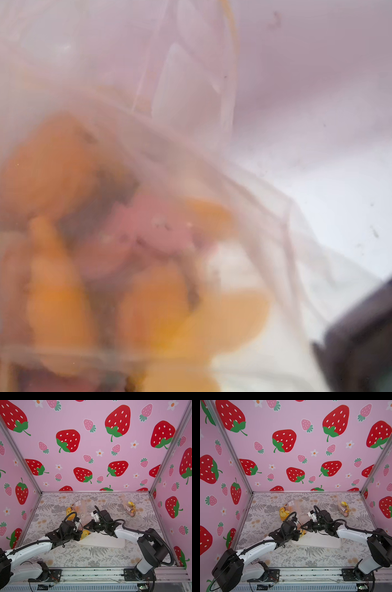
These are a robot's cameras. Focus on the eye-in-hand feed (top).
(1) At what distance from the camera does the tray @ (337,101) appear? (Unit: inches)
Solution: 10.9 in.
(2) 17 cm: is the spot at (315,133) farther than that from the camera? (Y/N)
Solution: Y.
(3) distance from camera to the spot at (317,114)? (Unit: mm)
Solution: 265 mm.
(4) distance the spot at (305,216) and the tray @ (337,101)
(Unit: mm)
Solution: 87 mm.
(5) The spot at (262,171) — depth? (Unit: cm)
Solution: 23.3 cm.
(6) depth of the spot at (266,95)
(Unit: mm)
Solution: 251 mm.
